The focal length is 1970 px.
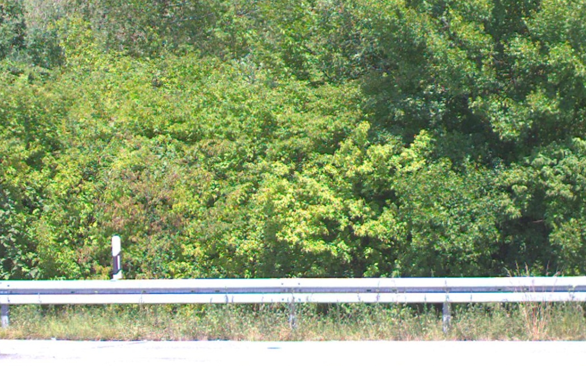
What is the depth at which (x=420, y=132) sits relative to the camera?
89.4 feet

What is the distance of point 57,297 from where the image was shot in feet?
85.6

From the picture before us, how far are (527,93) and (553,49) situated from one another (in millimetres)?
1203

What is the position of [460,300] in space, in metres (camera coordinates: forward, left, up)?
(24.86, -2.12, -1.48)

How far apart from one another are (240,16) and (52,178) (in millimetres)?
9687

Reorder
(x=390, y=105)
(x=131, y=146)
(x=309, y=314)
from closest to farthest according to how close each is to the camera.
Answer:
(x=309, y=314) < (x=390, y=105) < (x=131, y=146)

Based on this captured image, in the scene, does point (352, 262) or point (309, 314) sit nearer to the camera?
point (309, 314)

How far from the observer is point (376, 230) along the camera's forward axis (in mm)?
26511

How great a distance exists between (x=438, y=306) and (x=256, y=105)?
5008 mm

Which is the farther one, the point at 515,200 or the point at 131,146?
the point at 131,146

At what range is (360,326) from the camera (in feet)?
81.9

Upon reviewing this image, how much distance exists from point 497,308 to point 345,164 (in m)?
3.69

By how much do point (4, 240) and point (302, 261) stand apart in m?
4.37

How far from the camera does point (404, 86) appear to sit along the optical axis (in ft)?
91.2

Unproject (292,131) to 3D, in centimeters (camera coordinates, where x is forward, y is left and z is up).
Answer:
(2933, 1, 77)

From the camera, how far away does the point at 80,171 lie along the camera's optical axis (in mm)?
28931

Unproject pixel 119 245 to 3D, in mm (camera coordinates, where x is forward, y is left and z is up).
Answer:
(28197, 2488, -895)

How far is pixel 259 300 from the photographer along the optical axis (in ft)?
83.1

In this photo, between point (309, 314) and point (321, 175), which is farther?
point (321, 175)

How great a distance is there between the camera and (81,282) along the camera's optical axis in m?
26.1

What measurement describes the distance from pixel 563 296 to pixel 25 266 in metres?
8.36

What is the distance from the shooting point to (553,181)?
26.3 meters

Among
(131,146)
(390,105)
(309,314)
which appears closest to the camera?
(309,314)
